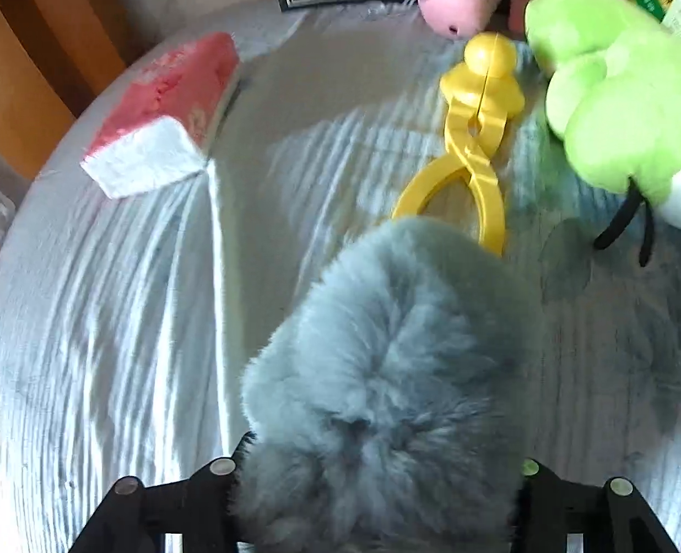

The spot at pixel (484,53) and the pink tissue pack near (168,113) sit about 179 mm from each other.
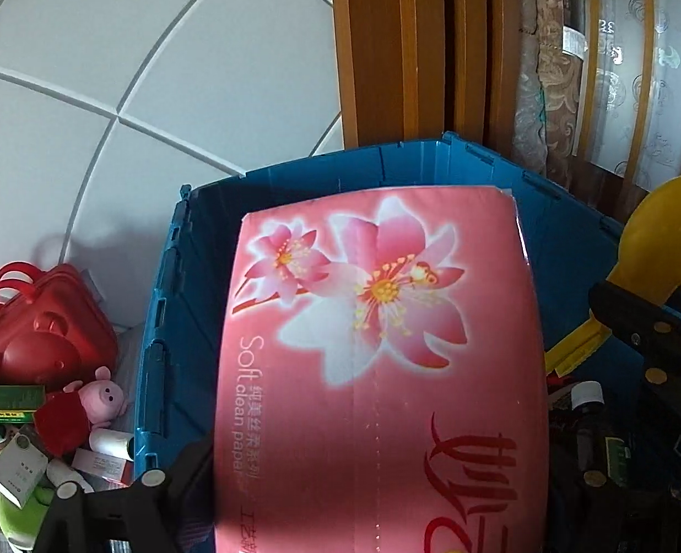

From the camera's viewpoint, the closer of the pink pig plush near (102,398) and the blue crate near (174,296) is the blue crate.
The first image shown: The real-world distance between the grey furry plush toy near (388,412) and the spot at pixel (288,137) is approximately 177 mm.
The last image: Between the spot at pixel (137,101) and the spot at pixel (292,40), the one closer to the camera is the spot at pixel (137,101).
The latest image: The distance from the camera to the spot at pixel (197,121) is 561 mm.
